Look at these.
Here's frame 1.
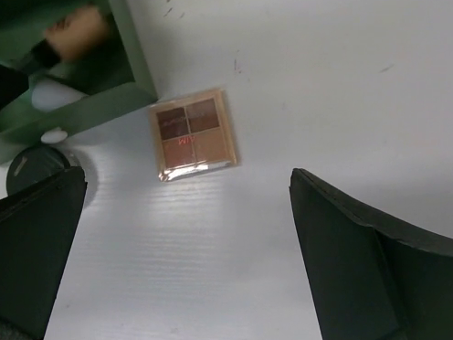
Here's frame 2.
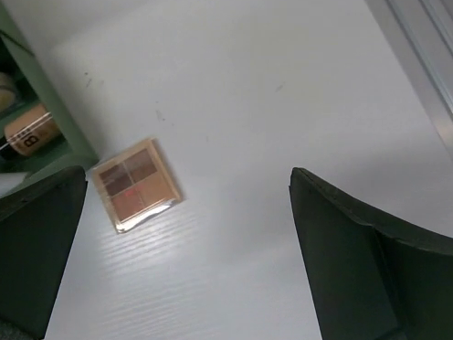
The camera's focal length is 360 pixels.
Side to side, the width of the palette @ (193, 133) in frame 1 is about 6.8 cm.
